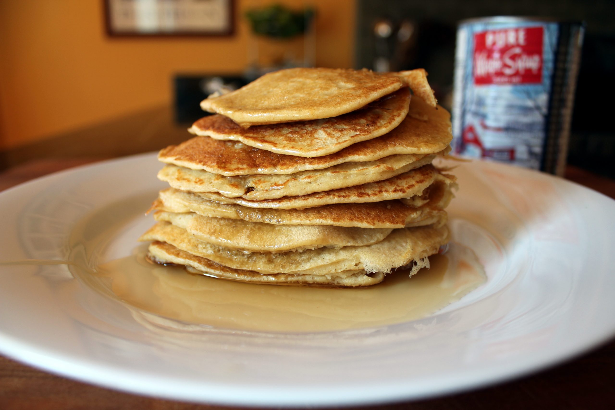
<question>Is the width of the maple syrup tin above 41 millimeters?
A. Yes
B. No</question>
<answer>A</answer>
